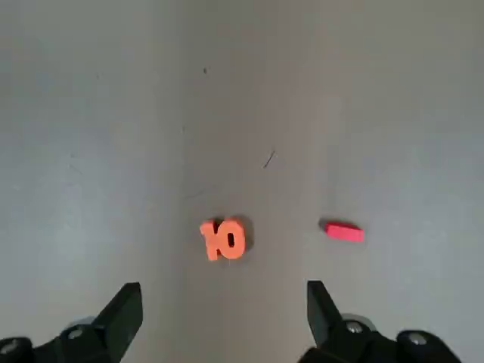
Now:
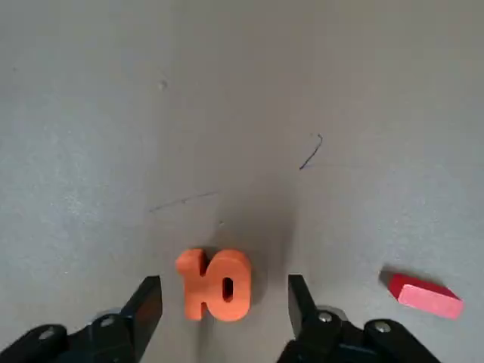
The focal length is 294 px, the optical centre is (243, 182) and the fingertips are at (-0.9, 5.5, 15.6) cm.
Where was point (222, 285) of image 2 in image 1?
[227, 237]
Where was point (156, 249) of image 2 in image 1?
[186, 222]
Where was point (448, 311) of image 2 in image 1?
[356, 238]
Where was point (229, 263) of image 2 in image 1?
[230, 225]
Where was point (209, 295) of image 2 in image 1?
[220, 244]
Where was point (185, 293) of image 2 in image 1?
[206, 245]
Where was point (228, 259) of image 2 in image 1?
[229, 223]
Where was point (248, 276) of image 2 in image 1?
[242, 230]
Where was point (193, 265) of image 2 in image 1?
[210, 228]
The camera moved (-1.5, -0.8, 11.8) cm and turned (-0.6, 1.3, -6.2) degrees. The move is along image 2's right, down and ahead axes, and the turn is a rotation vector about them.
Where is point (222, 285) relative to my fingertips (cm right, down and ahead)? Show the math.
Same point in image 1: (227, 237)
Lens distortion: small
Corrected for the turn = (227, 237) rotated by (0.6, -1.3, 6.2) degrees = (215, 232)
Disparity in y = 232 - 285 = -53 px
Pixels from centre = 232 - 182 = 50 px
Depth = (focal length * move down - pixels from centre * move ahead) / disparity = (294 * (-0.8) - 50 * 11.8) / (-53) = (-235.2 - 590) / (-53) = -825.2 / (-53) = 15.6 cm
Right of the camera = (x - centre x) * depth / focal length = (222 - 243) * 15.6 / 294 = -1.1 cm
Down from the camera = (y - centre y) * depth / focal length = (285 - 182) * 15.6 / 294 = 5.5 cm
Offset = (right, down, depth) - fingertips = (-1.1, 5.5, 15.6) - (-0.9, 5.5, 15.6) = (-0.2, 0.0, 0.0) cm
Between the fingers? yes
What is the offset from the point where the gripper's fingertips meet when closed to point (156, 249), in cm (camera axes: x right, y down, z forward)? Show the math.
Same point in image 1: (186, 222)
Lens distortion: small
Corrected for the turn = (186, 222) rotated by (0.6, -1.3, 6.2) degrees = (175, 212)
Disparity in y = 212 - 249 = -37 px
Pixels from centre = 212 - 182 = 30 px
Depth = (focal length * move down - pixels from centre * move ahead) / disparity = (294 * (-0.8) - 30 * 11.8) / (-37) = (-235.2 - 354) / (-37) = -589.2 / (-37) = 15.9 cm
Right of the camera = (x - centre x) * depth / focal length = (156 - 243) * 15.9 / 294 = -4.7 cm
Down from the camera = (y - centre y) * depth / focal length = (249 - 182) * 15.9 / 294 = 3.6 cm
Offset = (right, down, depth) - fingertips = (-4.7, 3.6, 15.9) - (-0.9, 5.5, 15.6) = (-3.8, -1.9, 0.3) cm
Between the fingers? no
